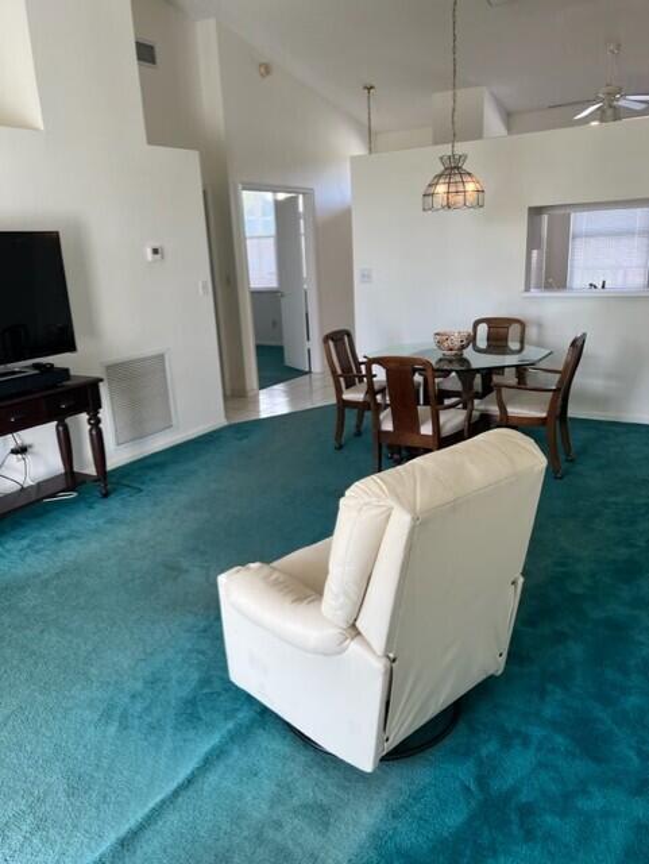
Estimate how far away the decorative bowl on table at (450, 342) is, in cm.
406.2
